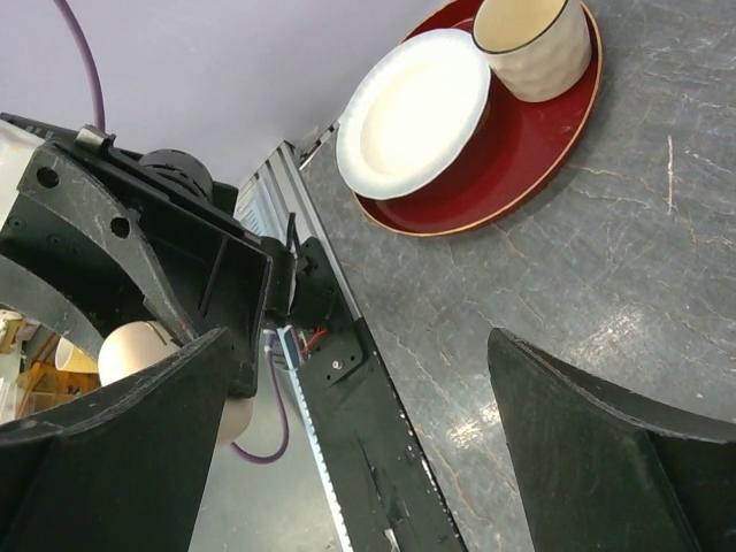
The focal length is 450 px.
**how far left or right do the fingers have to go to be in line with the red tray near column 529, row 150
[A] 16.5 cm to the right
[B] 16.5 cm to the left**
[A] 16.5 cm to the right

**how far left or right do the fingers have to go to be in line with the cream cup near column 531, row 40
[A] 14.1 cm to the right
[B] 14.1 cm to the left**
[A] 14.1 cm to the right

**how far left or right do the fingers have to go to be in line with the white plate near column 414, row 109
[A] 6.3 cm to the right
[B] 6.3 cm to the left**
[A] 6.3 cm to the right

**how far left or right do the fingers have to go to be in line with the case near column 130, row 351
[A] 7.7 cm to the right
[B] 7.7 cm to the left**
[B] 7.7 cm to the left

**The red tray near column 529, row 150 — how far ahead of the fingertips along the approach axis?
[A] 29.8 cm
[B] 51.8 cm**
[A] 29.8 cm

